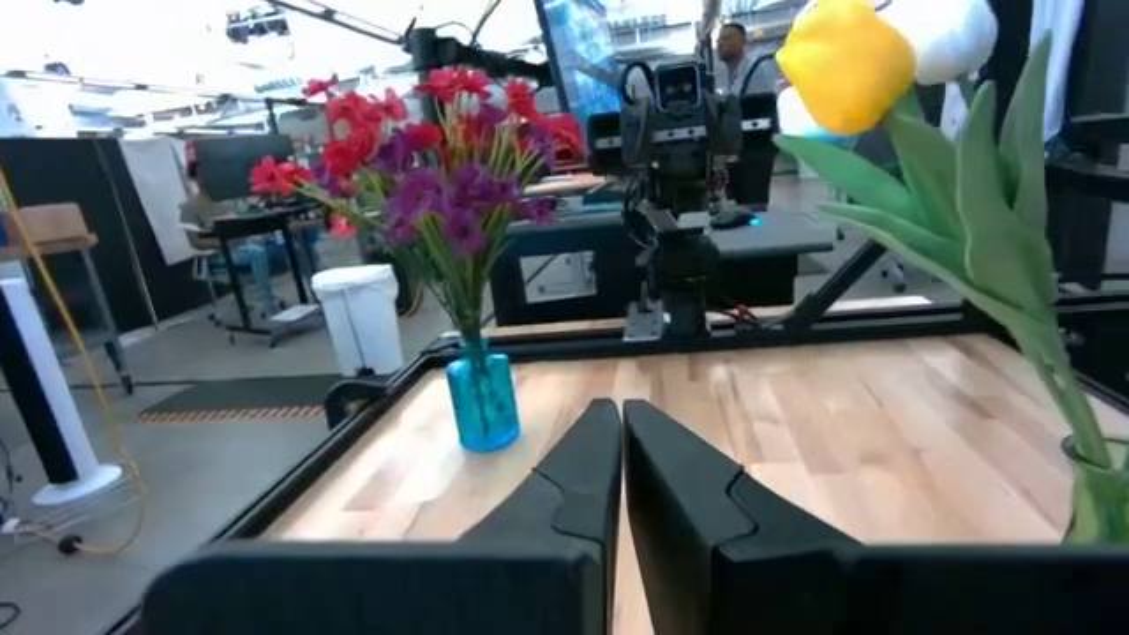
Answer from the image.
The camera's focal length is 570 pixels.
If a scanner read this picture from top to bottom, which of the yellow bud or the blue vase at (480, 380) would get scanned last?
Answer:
the blue vase
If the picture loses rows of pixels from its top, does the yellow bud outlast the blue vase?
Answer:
no
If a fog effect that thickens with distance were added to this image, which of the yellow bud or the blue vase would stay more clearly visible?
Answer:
the yellow bud
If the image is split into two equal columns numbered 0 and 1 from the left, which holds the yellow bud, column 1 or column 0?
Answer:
column 1
